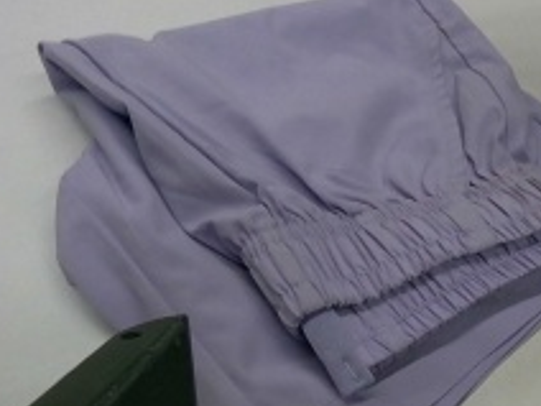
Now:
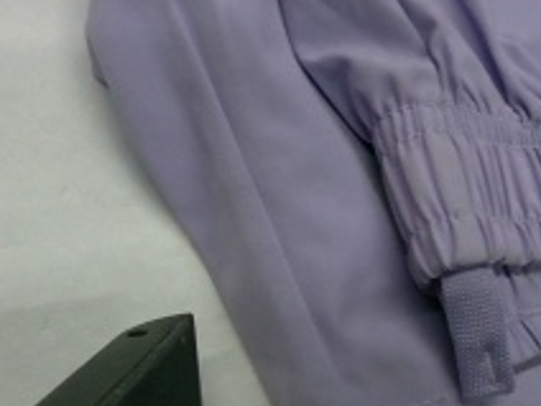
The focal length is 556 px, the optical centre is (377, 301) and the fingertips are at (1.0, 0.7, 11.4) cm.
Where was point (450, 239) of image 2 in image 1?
[295, 300]
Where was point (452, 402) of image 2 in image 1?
[338, 402]
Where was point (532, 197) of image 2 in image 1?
[357, 261]
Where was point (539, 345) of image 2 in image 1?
[388, 349]
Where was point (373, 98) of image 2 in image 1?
[233, 237]
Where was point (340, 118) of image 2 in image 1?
[221, 256]
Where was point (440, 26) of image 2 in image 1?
[260, 184]
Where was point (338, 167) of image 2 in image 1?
[223, 284]
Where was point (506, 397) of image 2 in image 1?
[375, 389]
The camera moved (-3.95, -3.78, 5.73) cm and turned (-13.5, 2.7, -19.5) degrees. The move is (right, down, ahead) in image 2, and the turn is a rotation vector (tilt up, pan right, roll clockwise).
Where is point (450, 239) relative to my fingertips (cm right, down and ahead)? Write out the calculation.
In image 1: (295, 300)
Lens distortion: small
Without the rotation = (295, 300) rotated by (13.5, -2.7, 19.5) degrees = (293, 135)
Parallax in x = 293 - 450 = -157 px
Pixels from centre = 293 - 377 = -84 px
Depth = (focal length × move right - pixels from centre × move ahead) / parallax = (556 × (-3.95) - (-84) × 5.73) / (-157) = (-2196.2 - (-481.32)) / (-157) = -1714.88 / (-157) = 10.9 cm
Right of the camera = (x - centre x) × depth / focal length = (450 - 377) × 10.9 / 556 = 1.4 cm
Down from the camera = (y - centre y) × depth / focal length = (239 - 301) × 10.9 / 556 = -1.2 cm
Offset = (right, down, depth) - fingertips = (1.4, -1.2, 10.9) - (1.0, 0.7, 11.4) = (0.4, -1.9, -0.5) cm
Between the fingers? no
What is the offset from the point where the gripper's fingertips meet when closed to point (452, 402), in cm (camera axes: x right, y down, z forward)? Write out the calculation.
In image 1: (338, 402)
Lens distortion: small
Without the rotation = (338, 402) rotated by (13.5, -2.7, 19.5) degrees = (303, 249)
Parallax in y = 249 - 402 = -153 px
Pixels from centre = 249 - 301 = -52 px
Depth = (focal length × move down - pixels from centre × move ahead) / parallax = (556 × (-3.78) - (-52) × 5.73) / (-153) = (-2101.68 - (-297.96)) / (-153) = -1803.72 / (-153) = 11.8 cm
Right of the camera = (x - centre x) × depth / focal length = (452 - 377) × 11.8 / 556 = 1.6 cm
Down from the camera = (y - centre y) × depth / focal length = (402 - 301) × 11.8 / 556 = 2.1 cm
Offset = (right, down, depth) - fingertips = (1.6, 2.1, 11.8) - (1.0, 0.7, 11.4) = (0.6, 1.4, 0.4) cm
Between the fingers? maybe
